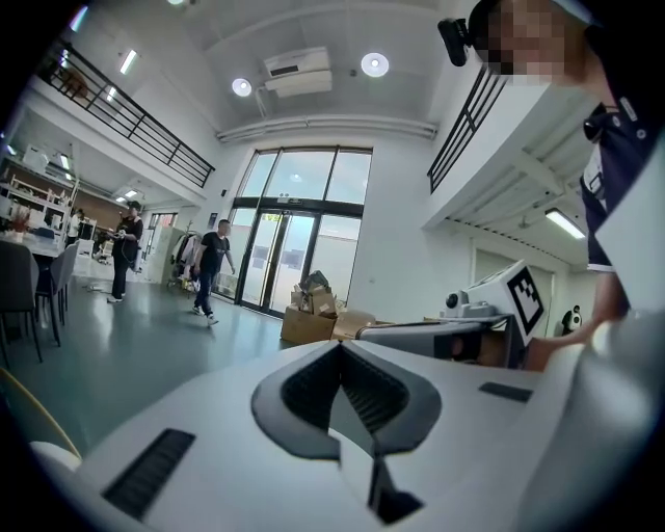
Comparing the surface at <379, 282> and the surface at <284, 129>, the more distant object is the surface at <284, 129>.
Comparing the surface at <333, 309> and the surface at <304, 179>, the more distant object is the surface at <304, 179>.
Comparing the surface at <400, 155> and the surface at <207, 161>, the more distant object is the surface at <207, 161>.
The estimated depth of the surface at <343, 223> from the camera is 334 centimeters.
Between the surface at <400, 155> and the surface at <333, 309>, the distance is 366 centimeters.
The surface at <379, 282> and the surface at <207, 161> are 599 centimeters apart.
